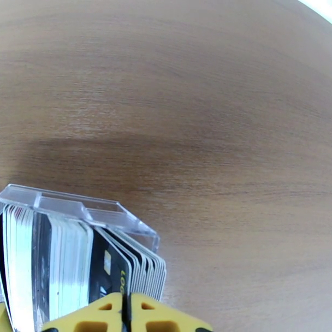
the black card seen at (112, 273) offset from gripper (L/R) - 1.2 centimeters left
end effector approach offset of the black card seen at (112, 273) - 1.0 centimeters
